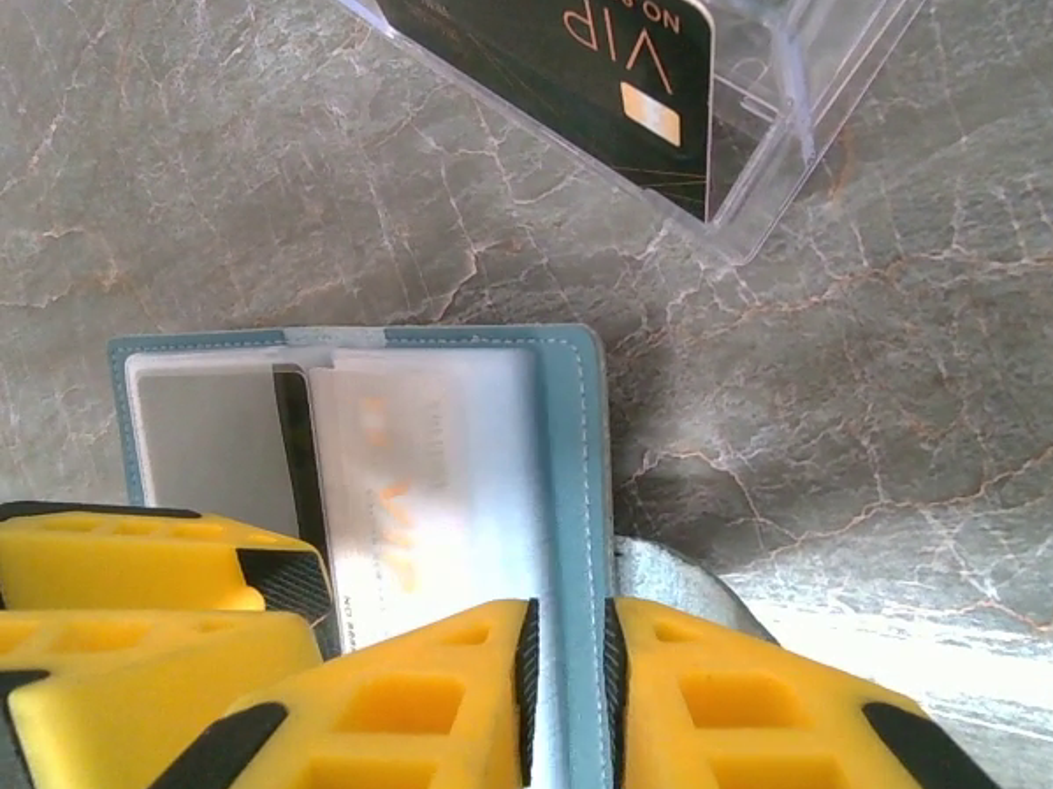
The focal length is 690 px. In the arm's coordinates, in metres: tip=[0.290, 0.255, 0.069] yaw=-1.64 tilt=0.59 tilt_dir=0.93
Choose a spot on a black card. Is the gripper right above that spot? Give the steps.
Black card: pixel (545, 34)
Going straight down, the gripper lands at: (699, 512)
Offset right in the picture ≈ -0.015 m
Offset up in the picture ≈ 0.084 m
Picture right, in the arm's axes = (cos(yaw), sin(yaw)) = (cos(-1.64), sin(-1.64)) = (-0.069, -0.998)
Picture up, in the arm's axes = (-sin(yaw), cos(yaw)) = (0.998, -0.069)
Move = offset right · picture right + offset up · picture up = -0.015 · (-0.069, -0.998) + 0.084 · (0.998, -0.069) = (0.085, 0.009) m
Target = tip + move = (0.290, 0.255) + (0.085, 0.009) = (0.375, 0.264) m
Length of the move = √(0.085² + 0.009²) = 0.085 m
Lined up (within 0.02 m)? 0.085 ≥ 0.02, so no
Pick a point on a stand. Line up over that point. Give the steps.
Stand: pixel (827, 60)
Going straight down, the gripper lands at: (699, 512)
Offset right in the picture ≈ 0.020 m
Offset up in the picture ≈ 0.083 m
Picture right, in the arm's axes = (cos(yaw), sin(yaw)) = (cos(-1.64), sin(-1.64)) = (-0.069, -0.998)
Picture up, in the arm's axes = (-sin(yaw), cos(yaw)) = (0.998, -0.069)
Move = offset right · picture right + offset up · picture up = 0.020 · (-0.069, -0.998) + 0.083 · (0.998, -0.069) = (0.081, -0.026) m
Target = tip + move = (0.290, 0.255) + (0.081, -0.026) = (0.371, 0.229) m
Length of the move = √(0.081² + (-0.026)²) = 0.085 m
Lined up to begin with (within 0.02 m)? 0.085 ≥ 0.02, so no
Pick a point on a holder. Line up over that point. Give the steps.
Holder: pixel (575, 429)
Going straight down, the gripper lands at: (699, 512)
Offset right in the picture ≈ -0.020 m
Offset up in the picture ≈ 0.018 m
Picture right, in the arm's axes = (cos(yaw), sin(yaw)) = (cos(-1.64), sin(-1.64)) = (-0.069, -0.998)
Picture up, in the arm's axes = (-sin(yaw), cos(yaw)) = (0.998, -0.069)
Move = offset right · picture right + offset up · picture up = -0.020 · (-0.069, -0.998) + 0.018 · (0.998, -0.069) = (0.019, 0.019) m
Target = tip + move = (0.290, 0.255) + (0.019, 0.019) = (0.309, 0.274) m
Length of the move = √(0.019² + 0.019²) = 0.027 m
Lined up to begin with (within 0.02 m)? 0.027 ≥ 0.02, so no
